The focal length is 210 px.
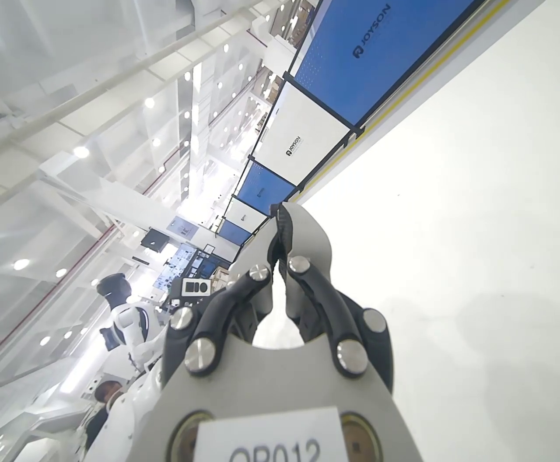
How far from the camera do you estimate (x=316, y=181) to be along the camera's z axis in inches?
111.88

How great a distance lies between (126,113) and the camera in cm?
439.5

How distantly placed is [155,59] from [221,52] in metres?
2.189

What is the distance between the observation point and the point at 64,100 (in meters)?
4.081

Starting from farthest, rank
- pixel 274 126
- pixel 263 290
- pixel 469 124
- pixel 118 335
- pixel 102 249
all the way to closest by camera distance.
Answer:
pixel 102 249 > pixel 274 126 > pixel 118 335 > pixel 469 124 > pixel 263 290

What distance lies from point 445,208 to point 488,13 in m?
2.068

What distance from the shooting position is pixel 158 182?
19.809ft

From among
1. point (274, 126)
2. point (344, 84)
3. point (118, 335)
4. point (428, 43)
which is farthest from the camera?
point (274, 126)

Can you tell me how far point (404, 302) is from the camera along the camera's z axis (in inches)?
8.51

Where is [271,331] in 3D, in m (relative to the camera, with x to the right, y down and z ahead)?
(-0.028, 0.257, 0.450)

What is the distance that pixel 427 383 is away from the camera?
162 millimetres

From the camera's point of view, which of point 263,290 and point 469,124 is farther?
point 469,124

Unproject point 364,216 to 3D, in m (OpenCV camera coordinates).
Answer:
(0.150, -0.006, 0.365)

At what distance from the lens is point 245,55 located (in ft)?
22.329

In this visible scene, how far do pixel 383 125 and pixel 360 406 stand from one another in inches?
88.50

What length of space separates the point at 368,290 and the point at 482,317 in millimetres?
122

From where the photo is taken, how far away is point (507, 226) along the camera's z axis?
0.171 metres

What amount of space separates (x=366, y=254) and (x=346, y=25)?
7.215 feet

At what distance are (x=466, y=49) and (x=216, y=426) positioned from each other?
2164 millimetres

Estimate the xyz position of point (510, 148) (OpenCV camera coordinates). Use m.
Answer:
(0.231, -0.072, 0.202)

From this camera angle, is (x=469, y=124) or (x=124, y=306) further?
(x=124, y=306)

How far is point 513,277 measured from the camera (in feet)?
0.496
